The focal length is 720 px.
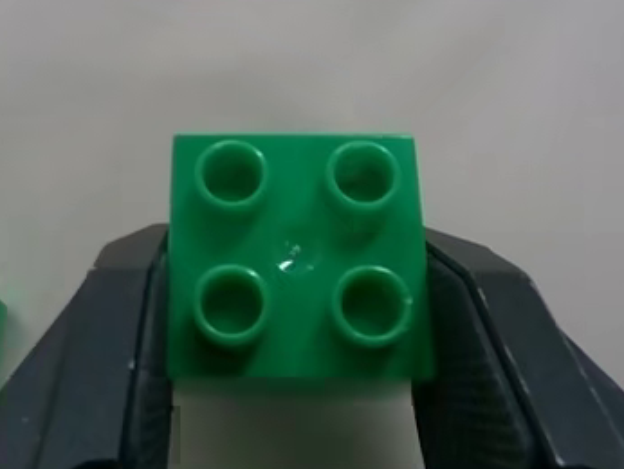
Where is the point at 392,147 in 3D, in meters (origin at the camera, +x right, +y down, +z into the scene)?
(0.009, -0.010, 0.085)

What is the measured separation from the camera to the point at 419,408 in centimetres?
8.7

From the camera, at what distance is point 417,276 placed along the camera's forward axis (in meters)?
0.082

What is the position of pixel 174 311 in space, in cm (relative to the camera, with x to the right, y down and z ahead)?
(-1.6, 0.9, 8.0)

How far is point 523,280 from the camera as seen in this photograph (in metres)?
0.077

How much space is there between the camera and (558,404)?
6.5 centimetres

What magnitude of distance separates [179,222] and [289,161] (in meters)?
0.015

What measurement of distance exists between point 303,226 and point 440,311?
0.70 inches

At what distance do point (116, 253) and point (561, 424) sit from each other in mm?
49

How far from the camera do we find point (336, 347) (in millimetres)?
79

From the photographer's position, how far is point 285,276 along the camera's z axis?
8.0 cm

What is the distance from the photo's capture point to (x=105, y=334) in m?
0.067

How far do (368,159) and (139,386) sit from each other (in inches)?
1.49

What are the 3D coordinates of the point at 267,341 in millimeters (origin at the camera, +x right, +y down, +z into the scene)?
(-5, 12, 78)

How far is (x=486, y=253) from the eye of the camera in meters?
0.085

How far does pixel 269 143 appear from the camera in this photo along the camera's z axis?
0.085 metres

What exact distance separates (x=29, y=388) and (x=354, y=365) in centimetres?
3.4
